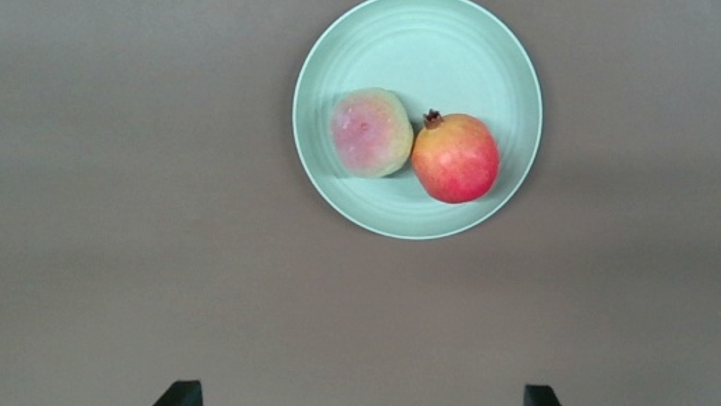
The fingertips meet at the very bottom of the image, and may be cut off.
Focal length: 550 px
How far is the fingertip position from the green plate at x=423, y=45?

around 38.8 cm

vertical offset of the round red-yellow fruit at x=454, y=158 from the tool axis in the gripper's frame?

up by 6.0 cm

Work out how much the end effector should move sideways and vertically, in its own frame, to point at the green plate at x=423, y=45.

right by 3.2 cm; up by 16.0 cm

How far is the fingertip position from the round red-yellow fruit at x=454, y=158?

around 30.7 cm

